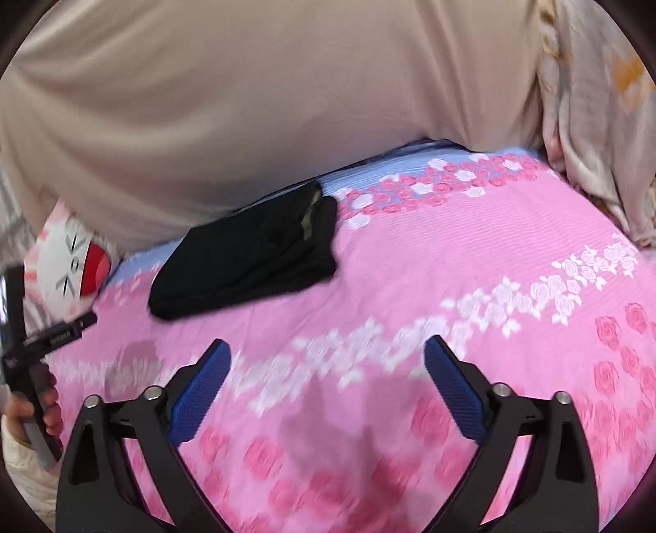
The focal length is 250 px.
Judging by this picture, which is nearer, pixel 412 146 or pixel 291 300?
pixel 291 300

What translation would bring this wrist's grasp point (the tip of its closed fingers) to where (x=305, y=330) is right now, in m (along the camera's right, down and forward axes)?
(-0.021, 0.028, 0.119)

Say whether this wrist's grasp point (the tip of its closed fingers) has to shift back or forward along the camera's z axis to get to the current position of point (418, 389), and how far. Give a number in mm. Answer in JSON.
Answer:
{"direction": "forward", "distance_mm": 37}

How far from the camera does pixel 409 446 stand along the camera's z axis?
136 millimetres

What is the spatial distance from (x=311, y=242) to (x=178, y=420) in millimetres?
234

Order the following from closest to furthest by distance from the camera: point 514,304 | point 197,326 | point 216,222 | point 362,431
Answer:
point 362,431 < point 514,304 < point 197,326 < point 216,222

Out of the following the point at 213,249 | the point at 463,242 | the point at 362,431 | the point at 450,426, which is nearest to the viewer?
the point at 450,426

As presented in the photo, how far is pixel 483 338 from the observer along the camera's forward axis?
174mm

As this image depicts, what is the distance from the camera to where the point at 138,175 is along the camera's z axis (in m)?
0.399

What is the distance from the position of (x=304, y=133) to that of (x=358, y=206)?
0.511 ft

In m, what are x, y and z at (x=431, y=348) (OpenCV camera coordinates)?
(0.050, 0.039, 0.108)

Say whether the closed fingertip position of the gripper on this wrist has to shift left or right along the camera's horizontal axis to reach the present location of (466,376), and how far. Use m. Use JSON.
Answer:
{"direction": "right", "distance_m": 0.051}

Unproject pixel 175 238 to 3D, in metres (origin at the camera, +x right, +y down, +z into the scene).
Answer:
(-0.407, -0.077, 0.595)

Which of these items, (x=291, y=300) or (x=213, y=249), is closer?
(x=291, y=300)

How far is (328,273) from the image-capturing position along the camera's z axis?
285 millimetres

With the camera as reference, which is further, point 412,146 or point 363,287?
point 412,146

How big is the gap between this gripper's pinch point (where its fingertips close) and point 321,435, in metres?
0.101

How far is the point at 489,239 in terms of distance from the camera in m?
0.253

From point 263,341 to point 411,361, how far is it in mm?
152

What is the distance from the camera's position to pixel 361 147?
43.7 centimetres

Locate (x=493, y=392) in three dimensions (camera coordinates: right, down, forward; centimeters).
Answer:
(5.6, 4.2, 6.3)

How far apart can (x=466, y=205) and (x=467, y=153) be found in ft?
0.602

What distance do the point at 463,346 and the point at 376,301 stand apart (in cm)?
9.9

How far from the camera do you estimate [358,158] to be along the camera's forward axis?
18.27 inches

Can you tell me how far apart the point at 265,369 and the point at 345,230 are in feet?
0.726

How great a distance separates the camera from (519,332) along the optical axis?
16.3 centimetres

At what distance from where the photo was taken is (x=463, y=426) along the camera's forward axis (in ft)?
0.224
